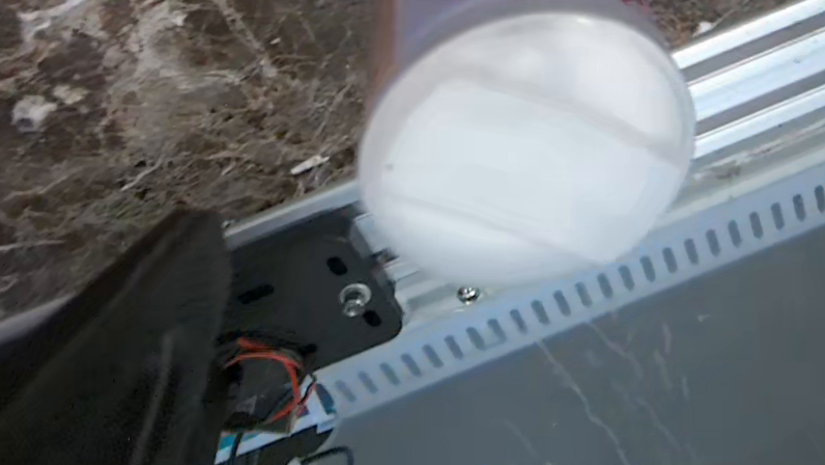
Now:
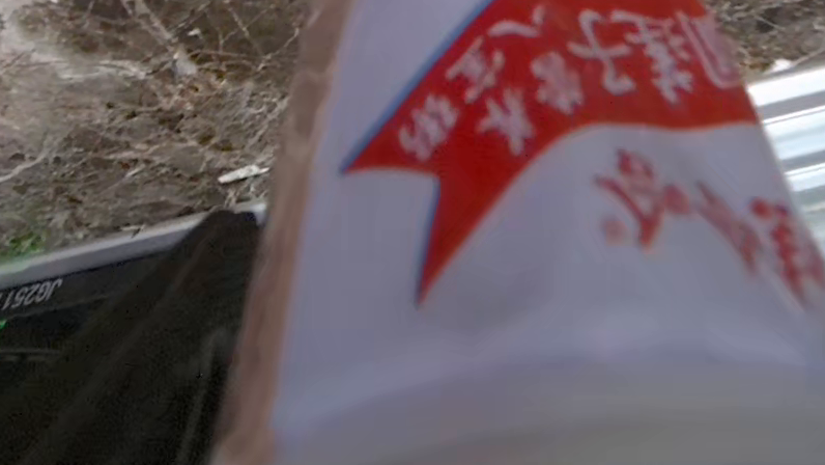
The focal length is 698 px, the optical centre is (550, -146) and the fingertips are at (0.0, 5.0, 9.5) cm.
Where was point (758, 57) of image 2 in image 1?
[686, 22]
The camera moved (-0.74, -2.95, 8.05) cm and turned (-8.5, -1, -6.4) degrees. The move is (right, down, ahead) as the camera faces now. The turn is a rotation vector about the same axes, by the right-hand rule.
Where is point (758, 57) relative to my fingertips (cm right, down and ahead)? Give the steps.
Match in image 1: (686, 22)
Lens distortion: small
Without the rotation = (686, 22) rotated by (8.5, 1, 6.4) degrees = (682, -70)
Disparity in y = -70 - 57 = -127 px
Pixels from centre = -70 - (-146) = 76 px
Depth = (focal length · move down - pixels from centre · move ahead) / disparity = (698 · (-2.95) - 76 · 8.05) / (-127) = (-2059.1 - 611.8) / (-127) = -2670.9 / (-127) = 21.0 cm
Right of the camera ≈ 6.3 cm
Down from the camera ≈ 5.7 cm
Offset = (right, down, depth) - fingertips = (6.3, 5.7, 21.0) - (0.0, 5.0, 9.5) = (6.3, 0.7, 11.5) cm
Would the fingertips close on that exact spot? no
